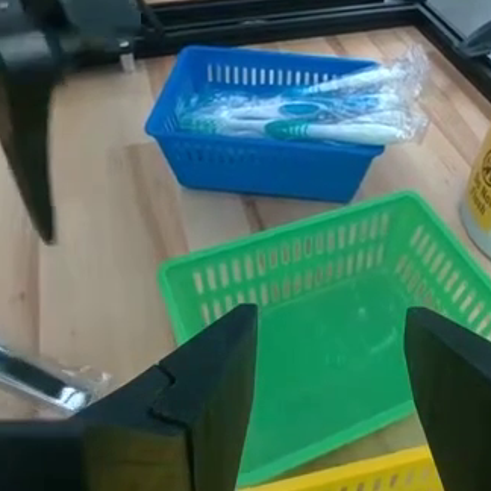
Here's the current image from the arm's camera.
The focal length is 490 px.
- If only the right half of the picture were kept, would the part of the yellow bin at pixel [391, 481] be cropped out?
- no
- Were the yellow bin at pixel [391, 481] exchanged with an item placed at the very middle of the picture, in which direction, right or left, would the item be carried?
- right
